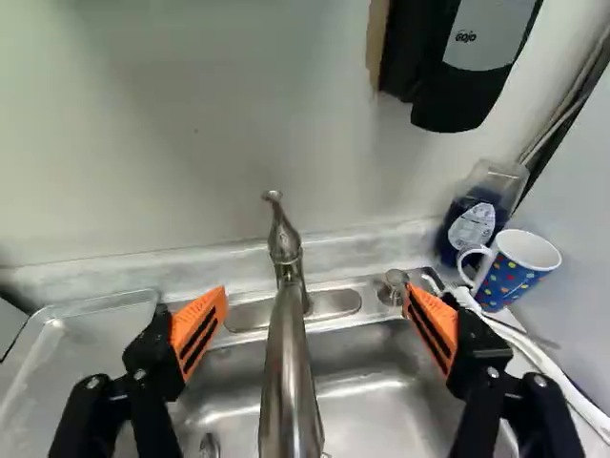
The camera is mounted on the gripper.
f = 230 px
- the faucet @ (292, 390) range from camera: 171 mm
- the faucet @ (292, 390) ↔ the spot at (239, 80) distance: 326 mm
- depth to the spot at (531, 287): 360 mm
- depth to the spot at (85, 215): 347 mm
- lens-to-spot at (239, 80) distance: 269 mm
